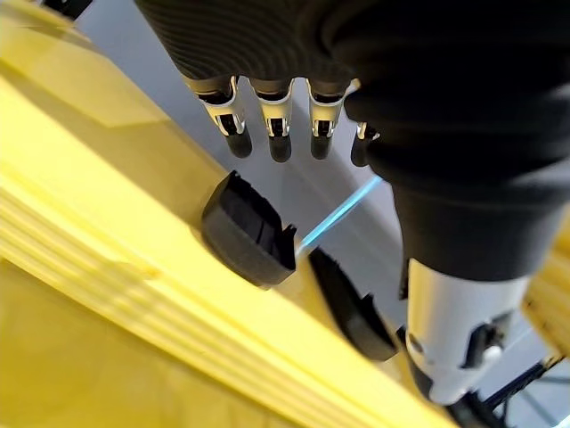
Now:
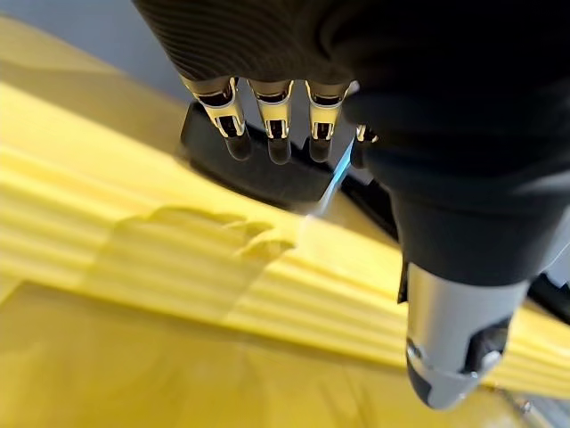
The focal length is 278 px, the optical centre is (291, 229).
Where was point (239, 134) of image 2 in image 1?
on the gripper
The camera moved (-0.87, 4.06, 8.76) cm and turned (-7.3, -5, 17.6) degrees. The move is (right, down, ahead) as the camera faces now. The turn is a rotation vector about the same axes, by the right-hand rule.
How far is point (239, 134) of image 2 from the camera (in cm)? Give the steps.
In image 1: it moves with the camera, so can't triangulate
Depth by eye ≈ 15.6 cm
